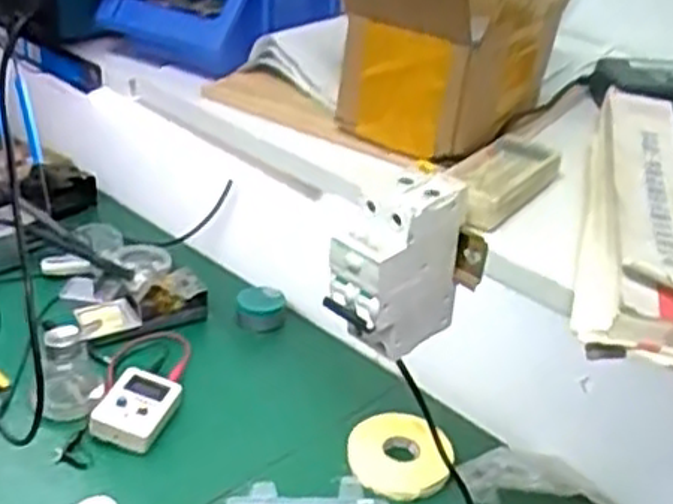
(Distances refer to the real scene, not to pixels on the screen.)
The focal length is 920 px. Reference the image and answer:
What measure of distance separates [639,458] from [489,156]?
49.7 cm

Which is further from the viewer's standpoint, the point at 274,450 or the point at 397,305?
the point at 274,450

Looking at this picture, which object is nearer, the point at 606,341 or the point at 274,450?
the point at 606,341

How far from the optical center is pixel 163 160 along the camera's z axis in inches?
58.70

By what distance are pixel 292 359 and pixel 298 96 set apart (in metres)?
0.623

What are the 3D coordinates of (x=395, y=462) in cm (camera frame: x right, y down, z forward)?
(6.4, 22.9, 100.2)

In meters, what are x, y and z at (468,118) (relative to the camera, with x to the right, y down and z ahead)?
(0.080, -0.080, 0.551)

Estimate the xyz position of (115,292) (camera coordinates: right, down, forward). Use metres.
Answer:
(-0.297, 0.054, 1.230)

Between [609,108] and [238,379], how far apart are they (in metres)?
0.679

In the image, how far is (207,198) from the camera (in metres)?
1.622

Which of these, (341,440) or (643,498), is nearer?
(643,498)

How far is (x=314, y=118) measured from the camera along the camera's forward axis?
1.978 ft

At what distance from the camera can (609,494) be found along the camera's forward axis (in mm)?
924

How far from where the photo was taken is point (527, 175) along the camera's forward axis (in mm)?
526

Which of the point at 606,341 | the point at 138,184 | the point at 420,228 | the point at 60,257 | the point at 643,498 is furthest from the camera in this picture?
the point at 138,184

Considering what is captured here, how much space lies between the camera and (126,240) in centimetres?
139.9

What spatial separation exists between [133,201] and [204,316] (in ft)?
1.420

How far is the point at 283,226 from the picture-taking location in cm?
133.5

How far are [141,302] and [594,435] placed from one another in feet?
1.910

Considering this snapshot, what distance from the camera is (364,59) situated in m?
0.544

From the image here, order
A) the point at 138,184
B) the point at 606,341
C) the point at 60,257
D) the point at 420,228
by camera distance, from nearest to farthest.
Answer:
the point at 606,341 < the point at 420,228 < the point at 60,257 < the point at 138,184

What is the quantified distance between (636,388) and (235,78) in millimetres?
507

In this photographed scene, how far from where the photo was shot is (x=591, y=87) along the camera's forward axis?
686 millimetres
